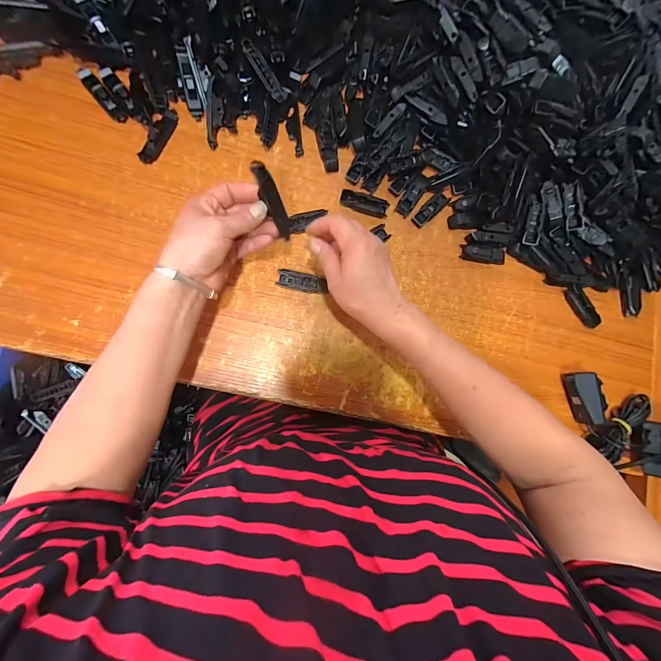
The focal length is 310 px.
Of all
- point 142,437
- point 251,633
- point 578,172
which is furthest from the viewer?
point 578,172

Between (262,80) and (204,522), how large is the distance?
48.0 centimetres

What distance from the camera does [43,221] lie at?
1.210ft

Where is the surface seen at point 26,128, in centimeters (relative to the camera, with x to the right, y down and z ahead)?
(-36.6, -24.3, 37.7)

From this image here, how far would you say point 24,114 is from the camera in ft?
1.243

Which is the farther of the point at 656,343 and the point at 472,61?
the point at 656,343

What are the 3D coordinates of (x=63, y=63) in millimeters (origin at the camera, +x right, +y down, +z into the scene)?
(-332, -332, 389)

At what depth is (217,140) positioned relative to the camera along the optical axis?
0.413 metres

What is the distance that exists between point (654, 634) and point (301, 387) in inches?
12.54

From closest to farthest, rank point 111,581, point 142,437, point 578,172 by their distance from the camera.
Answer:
point 111,581 → point 142,437 → point 578,172

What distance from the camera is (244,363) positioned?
1.265 feet

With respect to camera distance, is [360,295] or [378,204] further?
[378,204]

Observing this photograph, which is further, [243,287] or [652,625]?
[243,287]

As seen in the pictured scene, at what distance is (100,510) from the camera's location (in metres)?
0.251

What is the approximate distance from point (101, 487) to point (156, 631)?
145mm

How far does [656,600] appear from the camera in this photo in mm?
163

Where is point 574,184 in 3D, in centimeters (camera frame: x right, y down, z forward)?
(33.3, -19.9, 42.7)

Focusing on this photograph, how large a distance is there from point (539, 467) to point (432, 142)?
1.394ft

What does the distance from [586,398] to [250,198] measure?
0.488m

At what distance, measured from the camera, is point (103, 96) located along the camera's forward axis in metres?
0.384

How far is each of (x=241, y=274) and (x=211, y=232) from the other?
10.8 centimetres

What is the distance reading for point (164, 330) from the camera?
0.292 m

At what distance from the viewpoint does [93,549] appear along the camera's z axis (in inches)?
7.75
